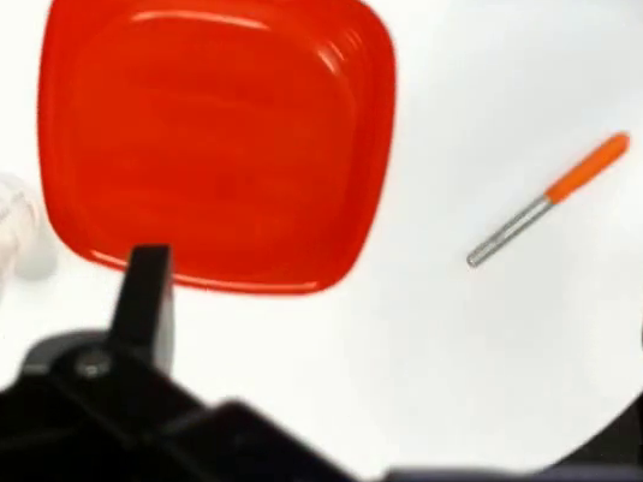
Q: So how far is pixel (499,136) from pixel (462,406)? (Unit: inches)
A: Roughly 9 inches
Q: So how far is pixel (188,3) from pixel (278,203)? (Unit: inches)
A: Roughly 6 inches
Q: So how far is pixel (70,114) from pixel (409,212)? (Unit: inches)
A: Roughly 10 inches
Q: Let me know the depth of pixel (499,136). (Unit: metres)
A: Roughly 0.60 metres
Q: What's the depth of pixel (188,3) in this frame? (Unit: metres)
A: Roughly 0.55 metres
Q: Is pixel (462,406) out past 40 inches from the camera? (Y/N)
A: N
